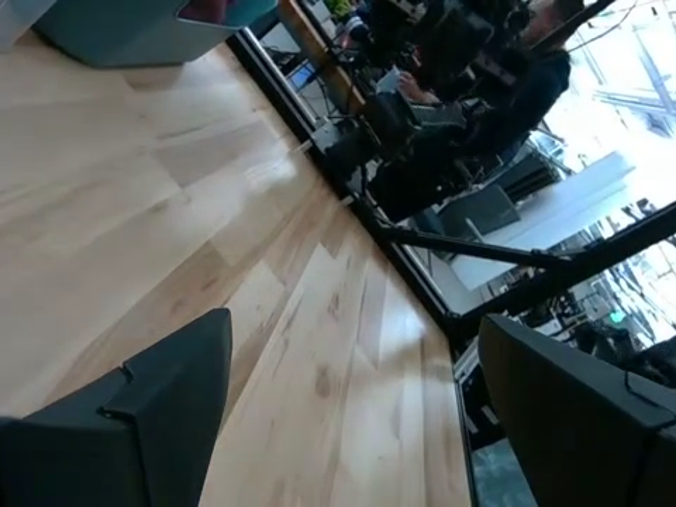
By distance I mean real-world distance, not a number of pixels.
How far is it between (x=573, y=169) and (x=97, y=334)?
4920mm

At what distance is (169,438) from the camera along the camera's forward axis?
71mm

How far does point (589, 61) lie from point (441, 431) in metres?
4.944

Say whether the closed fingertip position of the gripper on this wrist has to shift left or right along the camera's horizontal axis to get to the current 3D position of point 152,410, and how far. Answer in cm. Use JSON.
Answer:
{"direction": "left", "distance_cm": 3.5}

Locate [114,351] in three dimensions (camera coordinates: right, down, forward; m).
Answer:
(-0.108, 0.047, 0.218)

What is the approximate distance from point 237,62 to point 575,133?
464.1 centimetres

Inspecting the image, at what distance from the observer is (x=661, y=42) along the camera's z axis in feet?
13.302

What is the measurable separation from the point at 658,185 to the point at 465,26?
14.657ft

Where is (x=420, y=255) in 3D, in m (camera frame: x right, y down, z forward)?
(0.138, 0.004, 0.771)

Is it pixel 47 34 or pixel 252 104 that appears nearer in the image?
pixel 47 34

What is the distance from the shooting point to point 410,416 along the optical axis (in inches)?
17.97

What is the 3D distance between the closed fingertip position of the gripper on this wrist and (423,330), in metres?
0.543

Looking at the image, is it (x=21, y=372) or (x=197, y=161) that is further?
(x=197, y=161)

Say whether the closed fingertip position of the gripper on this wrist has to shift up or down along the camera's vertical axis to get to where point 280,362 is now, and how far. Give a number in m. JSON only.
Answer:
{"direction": "down", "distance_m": 0.058}

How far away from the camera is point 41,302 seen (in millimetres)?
200

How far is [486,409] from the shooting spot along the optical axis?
718 mm

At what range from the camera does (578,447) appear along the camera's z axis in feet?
0.237

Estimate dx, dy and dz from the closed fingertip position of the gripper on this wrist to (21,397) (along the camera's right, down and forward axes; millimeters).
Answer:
(-131, 36, 63)

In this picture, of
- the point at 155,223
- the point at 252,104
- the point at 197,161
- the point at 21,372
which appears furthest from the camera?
the point at 252,104

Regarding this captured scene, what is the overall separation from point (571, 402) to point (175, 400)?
0.064 m

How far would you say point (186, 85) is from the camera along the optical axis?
43.2 centimetres

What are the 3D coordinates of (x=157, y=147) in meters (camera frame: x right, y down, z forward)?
(-0.135, -0.079, 0.338)

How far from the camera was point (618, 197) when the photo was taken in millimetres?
4121

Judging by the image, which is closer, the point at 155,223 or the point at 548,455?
the point at 548,455

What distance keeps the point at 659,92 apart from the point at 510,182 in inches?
57.87

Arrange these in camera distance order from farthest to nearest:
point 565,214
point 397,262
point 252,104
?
1. point 565,214
2. point 397,262
3. point 252,104

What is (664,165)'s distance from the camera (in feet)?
13.109
